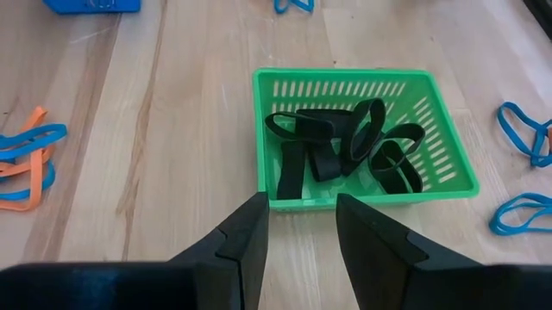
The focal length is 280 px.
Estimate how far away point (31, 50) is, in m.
0.275
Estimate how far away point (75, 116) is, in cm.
24.7
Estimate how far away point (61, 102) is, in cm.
25.3
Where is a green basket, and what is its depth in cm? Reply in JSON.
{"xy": [290, 89], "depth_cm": 23.6}
